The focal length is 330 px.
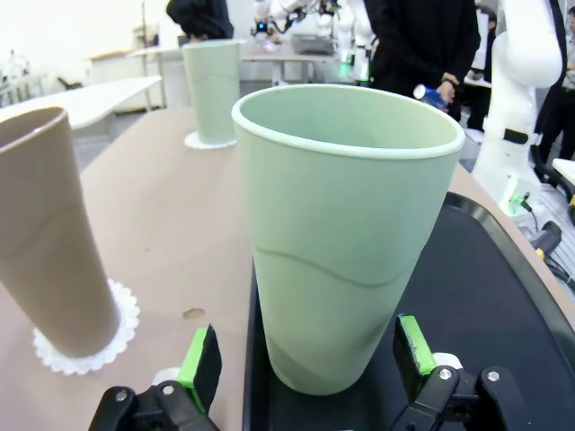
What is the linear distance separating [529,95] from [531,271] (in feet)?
1.463

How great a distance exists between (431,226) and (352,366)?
0.092 m

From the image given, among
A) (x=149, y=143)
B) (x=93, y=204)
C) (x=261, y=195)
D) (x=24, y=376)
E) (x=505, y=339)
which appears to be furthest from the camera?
(x=149, y=143)

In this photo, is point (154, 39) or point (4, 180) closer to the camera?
point (4, 180)

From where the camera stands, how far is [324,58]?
67.35 inches

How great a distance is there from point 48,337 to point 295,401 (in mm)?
175

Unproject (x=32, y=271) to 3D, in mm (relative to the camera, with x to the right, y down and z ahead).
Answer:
(-137, 27, 139)

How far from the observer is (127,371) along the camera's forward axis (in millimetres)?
189

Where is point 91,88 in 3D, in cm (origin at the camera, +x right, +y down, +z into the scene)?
(-81.5, -55.7, 112.2)

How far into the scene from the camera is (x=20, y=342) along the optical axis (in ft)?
0.625

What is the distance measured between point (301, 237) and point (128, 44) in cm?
490.4

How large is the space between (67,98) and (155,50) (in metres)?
2.112

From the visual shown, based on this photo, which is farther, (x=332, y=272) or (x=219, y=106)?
(x=219, y=106)

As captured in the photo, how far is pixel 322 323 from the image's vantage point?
12.8 cm

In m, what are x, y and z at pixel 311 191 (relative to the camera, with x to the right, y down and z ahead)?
(0.007, -0.008, 0.090)

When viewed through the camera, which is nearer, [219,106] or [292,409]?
[292,409]

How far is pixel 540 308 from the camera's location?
0.737 ft

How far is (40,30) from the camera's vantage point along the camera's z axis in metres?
3.340

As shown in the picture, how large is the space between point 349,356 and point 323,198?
97 mm

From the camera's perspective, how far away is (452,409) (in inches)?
3.25

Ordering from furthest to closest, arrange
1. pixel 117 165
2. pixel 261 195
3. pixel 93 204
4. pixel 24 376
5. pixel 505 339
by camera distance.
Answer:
pixel 117 165 > pixel 93 204 > pixel 505 339 > pixel 24 376 > pixel 261 195

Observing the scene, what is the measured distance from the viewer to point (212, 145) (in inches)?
19.77

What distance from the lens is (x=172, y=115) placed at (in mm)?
658
